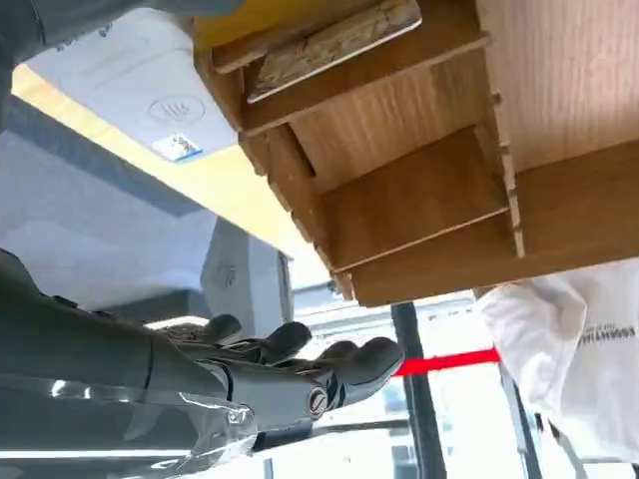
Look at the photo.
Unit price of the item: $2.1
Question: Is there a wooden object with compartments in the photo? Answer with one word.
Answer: Yes

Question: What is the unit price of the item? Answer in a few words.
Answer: $2.1

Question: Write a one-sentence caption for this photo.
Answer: A dark robotic hand reaches out beside a wooden shelf unit in a bright room with large windows.

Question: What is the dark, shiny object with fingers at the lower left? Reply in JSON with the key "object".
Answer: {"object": "robotic hand"}

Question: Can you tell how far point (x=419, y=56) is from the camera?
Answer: around 0.156 m

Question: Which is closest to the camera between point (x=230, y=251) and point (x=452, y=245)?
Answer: point (x=452, y=245)

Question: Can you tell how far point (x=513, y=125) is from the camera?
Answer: around 0.226 m

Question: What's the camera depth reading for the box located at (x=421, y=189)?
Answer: around 0.234 m

